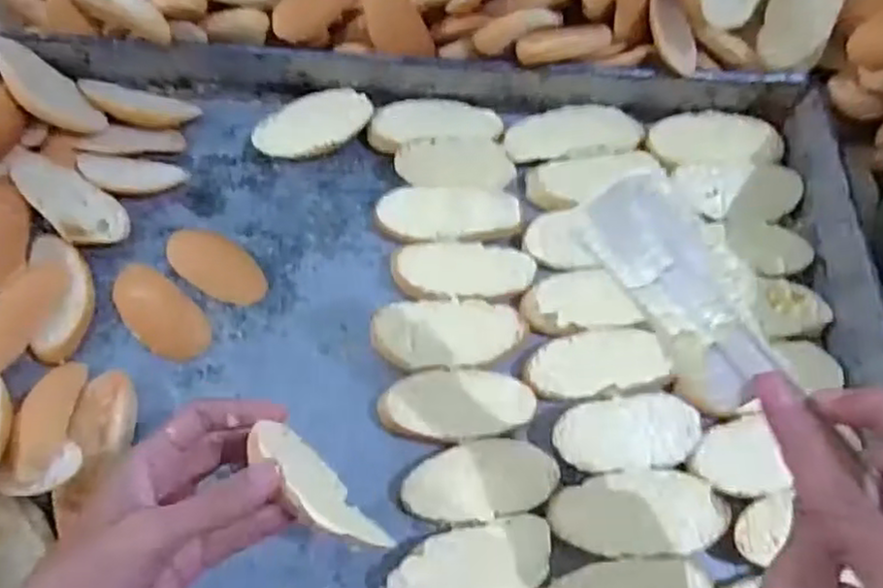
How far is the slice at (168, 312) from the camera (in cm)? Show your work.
Edges: (118, 273), (200, 355)
Real size ≈ 7.4 cm
Apparent size = √((200 - 118)² + (355 - 273)²) = 116 px
Focal length ≈ 710 px
Depth = focal length × real size / apparent size = 710 × 7.4 / 116 = 45.3 cm
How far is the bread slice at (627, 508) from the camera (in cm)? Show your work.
Edges: (546, 516), (730, 511)
Real size ≈ 10.2 cm
Apparent size = √((730 - 546)² + (516 - 511)²) = 184 px
Depth = focal length × real size / apparent size = 710 × 10.2 / 184 = 39.4 cm
